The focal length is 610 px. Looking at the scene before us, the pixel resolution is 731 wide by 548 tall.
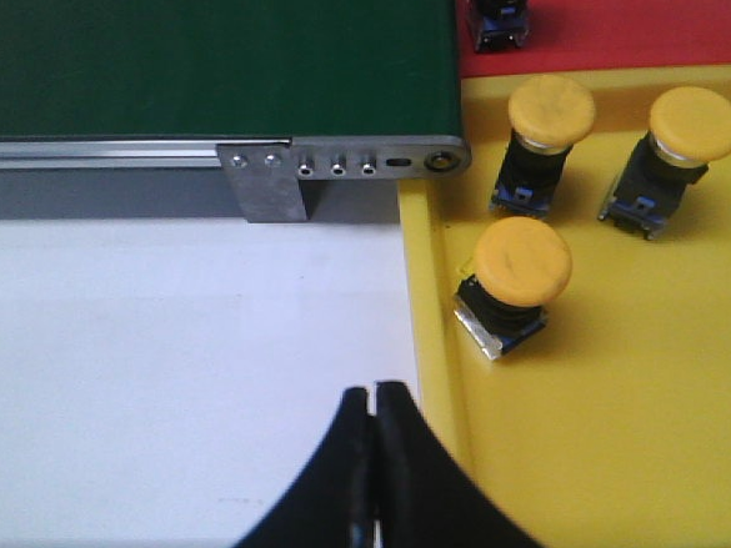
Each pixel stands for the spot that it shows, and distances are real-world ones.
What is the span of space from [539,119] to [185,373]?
0.202 metres

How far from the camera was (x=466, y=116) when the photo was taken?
0.339 m

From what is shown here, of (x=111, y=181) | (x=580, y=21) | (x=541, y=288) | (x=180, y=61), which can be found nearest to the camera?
(x=541, y=288)

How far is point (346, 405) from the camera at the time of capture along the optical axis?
102 millimetres

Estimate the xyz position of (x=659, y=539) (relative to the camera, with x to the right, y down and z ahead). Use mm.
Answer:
(125, 113, 264)

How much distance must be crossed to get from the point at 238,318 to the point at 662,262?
219 millimetres

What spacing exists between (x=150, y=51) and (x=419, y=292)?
0.172 m

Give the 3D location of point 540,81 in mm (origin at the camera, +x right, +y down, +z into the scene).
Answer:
(77, -85, 272)

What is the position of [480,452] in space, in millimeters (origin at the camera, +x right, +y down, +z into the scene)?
(52, 81, 281)

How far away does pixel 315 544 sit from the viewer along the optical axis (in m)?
0.067

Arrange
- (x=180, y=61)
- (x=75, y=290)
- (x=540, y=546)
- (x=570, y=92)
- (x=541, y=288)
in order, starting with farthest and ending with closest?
(x=75, y=290) → (x=180, y=61) → (x=570, y=92) → (x=541, y=288) → (x=540, y=546)

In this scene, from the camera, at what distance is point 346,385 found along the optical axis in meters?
0.297

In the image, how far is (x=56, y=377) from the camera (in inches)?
11.93

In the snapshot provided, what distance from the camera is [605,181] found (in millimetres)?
338

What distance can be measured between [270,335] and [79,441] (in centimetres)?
9.9

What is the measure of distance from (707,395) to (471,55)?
0.761 ft

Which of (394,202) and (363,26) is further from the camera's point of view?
(394,202)

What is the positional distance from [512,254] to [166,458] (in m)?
0.181

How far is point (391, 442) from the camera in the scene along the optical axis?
0.090 metres

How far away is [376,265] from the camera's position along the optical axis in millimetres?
324

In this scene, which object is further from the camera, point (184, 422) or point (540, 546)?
point (184, 422)

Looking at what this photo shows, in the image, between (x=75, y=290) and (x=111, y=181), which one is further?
(x=111, y=181)

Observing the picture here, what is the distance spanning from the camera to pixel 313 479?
0.081 m
